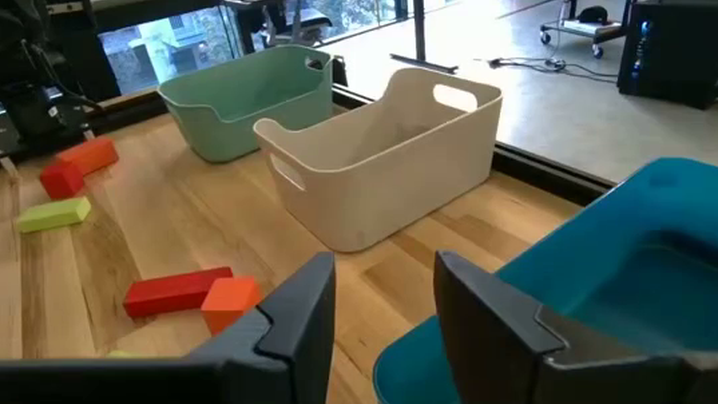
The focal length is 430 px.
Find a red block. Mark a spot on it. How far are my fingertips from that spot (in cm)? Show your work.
Where the fingertips would meet: at (390, 268), depth ≈ 10.9 cm
Red block: at (171, 293), depth ≈ 31.7 cm
Ahead = object depth − fingertip depth = 31.7 − 10.9 = 20.8 cm
Right of the fingertips ≈ -14.0 cm
Down from the fingertips ≈ 5.4 cm
Distance = √(ahead² + right² + down²) = √(20.8² + (-14.0)² + 5.4²) = 25.6 cm
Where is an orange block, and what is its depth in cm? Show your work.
Pixel: (234, 297)
Edge pixels: (205, 316), (253, 278)
Span in pixels = √((253 − 205)² + (316 − 278)²) = 61 px
Real span ≈ 3.8 cm
Distance = focal length × real span / span in pixels = 430 × 3.8 / 61 = 26.8 cm
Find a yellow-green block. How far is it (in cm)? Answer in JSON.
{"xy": [62, 213], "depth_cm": 43.7}
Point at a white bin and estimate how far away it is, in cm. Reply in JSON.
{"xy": [371, 167], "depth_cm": 30.7}
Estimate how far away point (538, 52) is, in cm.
325.0
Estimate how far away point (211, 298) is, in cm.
28.1
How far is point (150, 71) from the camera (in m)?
3.033
